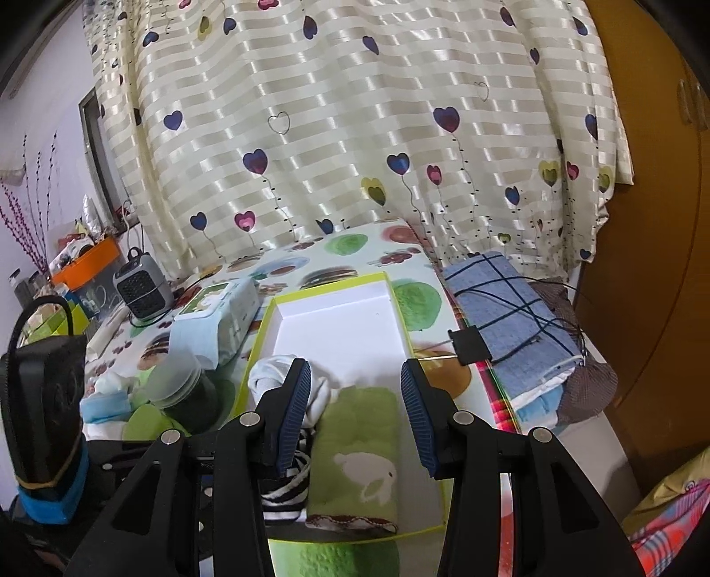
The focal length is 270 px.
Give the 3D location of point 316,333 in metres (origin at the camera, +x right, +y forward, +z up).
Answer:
(-0.043, 0.317, -0.042)

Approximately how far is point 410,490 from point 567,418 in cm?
51.7

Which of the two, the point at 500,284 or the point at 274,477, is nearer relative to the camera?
the point at 274,477

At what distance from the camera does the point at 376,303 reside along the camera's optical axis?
335 millimetres

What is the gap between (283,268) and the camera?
0.510m

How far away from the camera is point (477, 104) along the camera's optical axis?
1.480 ft

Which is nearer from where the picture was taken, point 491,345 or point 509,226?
point 491,345

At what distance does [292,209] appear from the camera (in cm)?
61.9

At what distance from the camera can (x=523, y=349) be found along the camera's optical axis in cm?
43.5

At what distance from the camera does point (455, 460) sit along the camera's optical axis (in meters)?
0.062

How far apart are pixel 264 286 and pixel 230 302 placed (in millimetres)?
149

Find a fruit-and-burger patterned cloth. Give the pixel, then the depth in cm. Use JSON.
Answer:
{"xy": [355, 253], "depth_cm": 47.9}

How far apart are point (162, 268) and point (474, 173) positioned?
0.864 m

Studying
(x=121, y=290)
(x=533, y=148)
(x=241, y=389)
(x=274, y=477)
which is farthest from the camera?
(x=533, y=148)

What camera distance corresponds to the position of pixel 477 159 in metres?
0.530

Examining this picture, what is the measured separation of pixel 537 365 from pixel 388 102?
0.569m

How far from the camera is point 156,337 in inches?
15.89

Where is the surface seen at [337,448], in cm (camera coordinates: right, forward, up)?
(-0.9, 15.1, -9.3)
